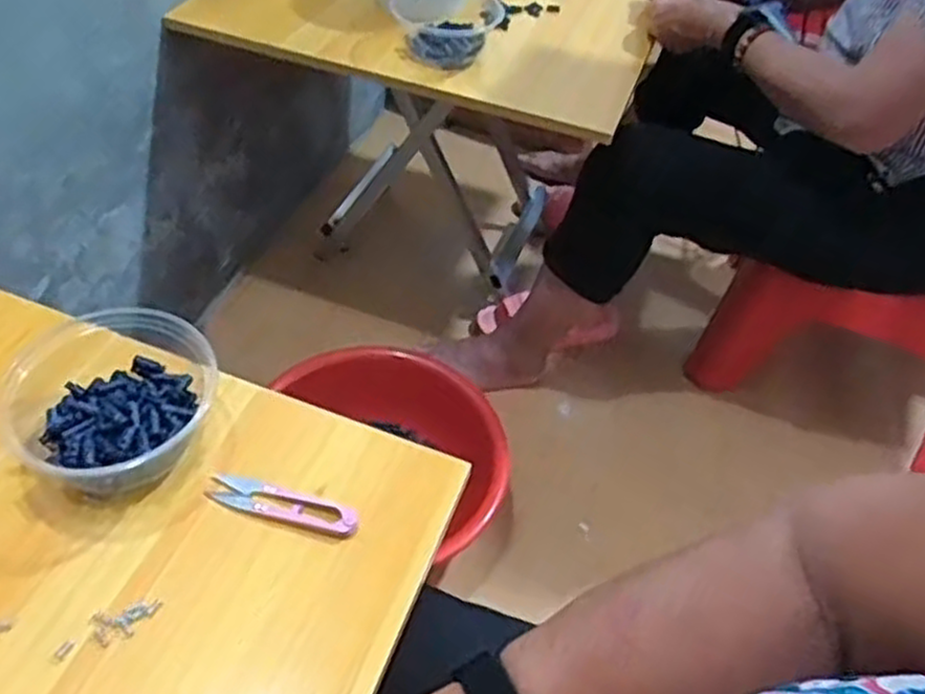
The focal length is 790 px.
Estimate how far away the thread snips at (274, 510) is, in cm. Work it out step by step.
Endpoints: (213, 485), (359, 525)
True size ≈ 10.0 cm
Size in pixels = √((359 - 213)² + (525 - 485)²) = 151 px
Depth = focal length × true size / size in pixels = 790 × 10.0 / 151 = 52.3 cm
